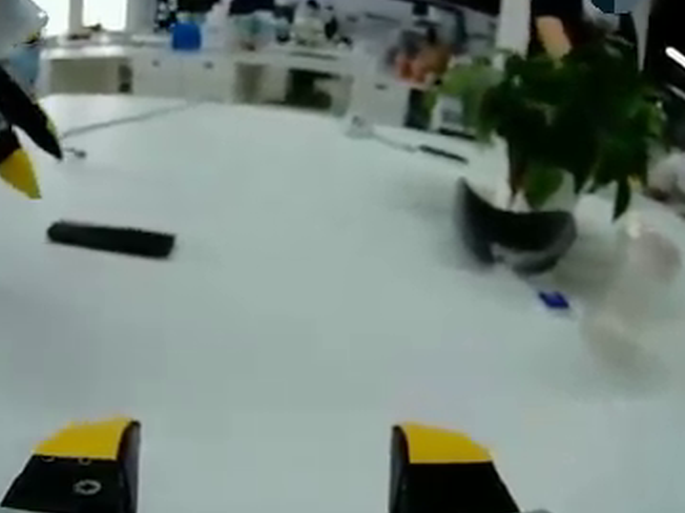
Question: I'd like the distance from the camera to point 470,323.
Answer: It's roughly 39.2 centimeters from the lens.

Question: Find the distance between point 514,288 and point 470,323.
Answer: approx 11.2 centimeters

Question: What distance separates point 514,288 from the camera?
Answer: Roughly 46.4 centimeters from the viewpoint.

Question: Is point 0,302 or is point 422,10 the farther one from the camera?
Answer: Point 422,10 is farther.

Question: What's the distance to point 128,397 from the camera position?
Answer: Depth: 23.9 centimeters.

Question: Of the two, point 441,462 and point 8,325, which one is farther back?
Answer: I think point 8,325.

